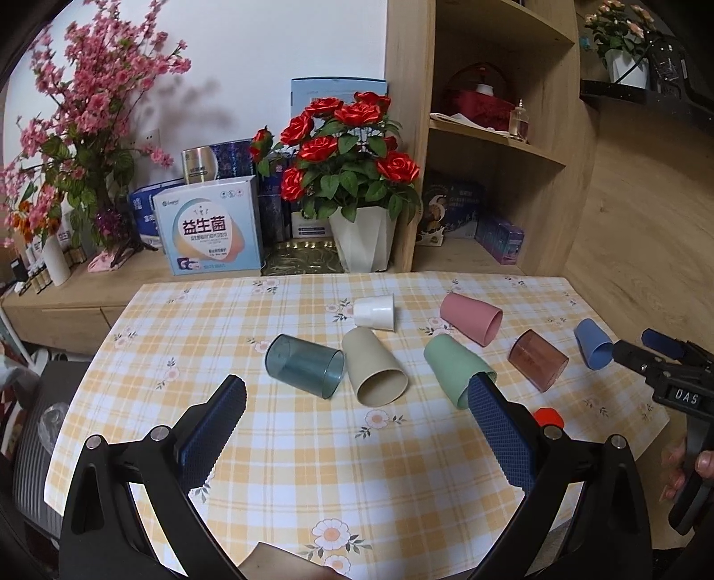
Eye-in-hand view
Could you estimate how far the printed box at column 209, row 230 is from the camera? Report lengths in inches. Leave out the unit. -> 23.6
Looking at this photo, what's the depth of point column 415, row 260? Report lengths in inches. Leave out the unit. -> 29.7
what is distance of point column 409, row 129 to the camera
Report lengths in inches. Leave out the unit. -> 19.7
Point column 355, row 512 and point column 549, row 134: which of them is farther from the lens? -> point column 549, row 134
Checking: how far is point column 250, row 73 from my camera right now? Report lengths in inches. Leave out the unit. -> 23.3
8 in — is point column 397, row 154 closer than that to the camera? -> No
